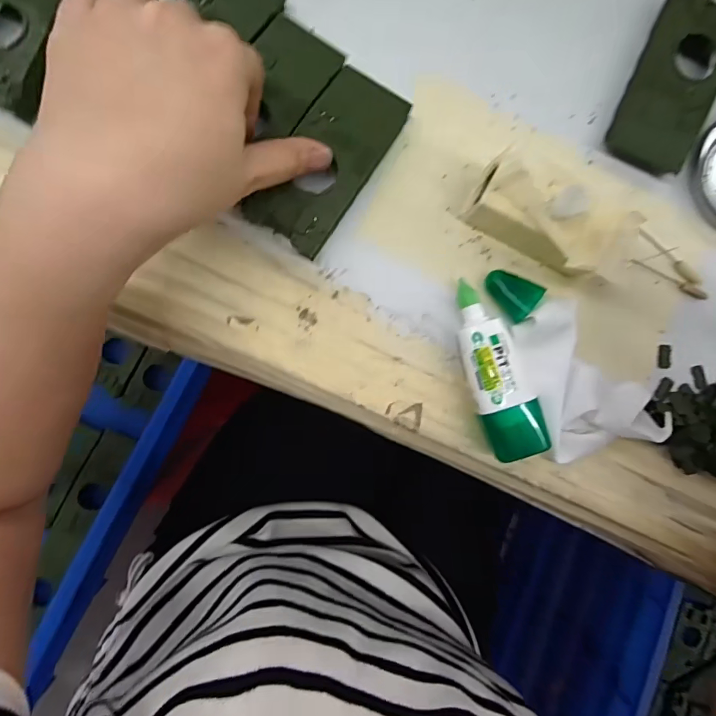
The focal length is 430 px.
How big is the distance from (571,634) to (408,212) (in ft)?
2.334

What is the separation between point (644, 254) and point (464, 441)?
0.512 ft

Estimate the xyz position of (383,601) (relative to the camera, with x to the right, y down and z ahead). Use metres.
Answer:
(0.019, 0.177, 0.328)

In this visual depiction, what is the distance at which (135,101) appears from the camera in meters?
0.146

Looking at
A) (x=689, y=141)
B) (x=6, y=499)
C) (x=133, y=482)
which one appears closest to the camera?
(x=6, y=499)

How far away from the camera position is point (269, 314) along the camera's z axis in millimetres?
245

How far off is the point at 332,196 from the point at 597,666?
27.89 inches

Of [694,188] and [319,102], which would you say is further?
[694,188]

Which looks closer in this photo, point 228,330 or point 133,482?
point 228,330

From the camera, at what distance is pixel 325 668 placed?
0.683 ft

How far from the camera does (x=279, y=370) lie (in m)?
0.248

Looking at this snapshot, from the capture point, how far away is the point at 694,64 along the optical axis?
244 millimetres

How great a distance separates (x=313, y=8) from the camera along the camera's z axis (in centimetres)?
24.5

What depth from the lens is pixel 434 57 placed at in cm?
25.2

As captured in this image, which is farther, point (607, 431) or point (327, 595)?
point (327, 595)

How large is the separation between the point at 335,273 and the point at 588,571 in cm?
70.1

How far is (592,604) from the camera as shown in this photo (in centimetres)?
66.3

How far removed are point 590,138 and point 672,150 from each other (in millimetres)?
45

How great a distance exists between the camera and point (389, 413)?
0.251 m

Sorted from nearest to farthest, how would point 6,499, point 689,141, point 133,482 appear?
point 6,499 → point 689,141 → point 133,482

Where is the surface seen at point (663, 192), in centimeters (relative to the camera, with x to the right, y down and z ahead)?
(18.9, -10.4, 26.6)

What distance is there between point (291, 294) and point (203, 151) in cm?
9.7

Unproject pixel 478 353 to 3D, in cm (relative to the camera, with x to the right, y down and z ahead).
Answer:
(6.4, -0.3, 23.2)
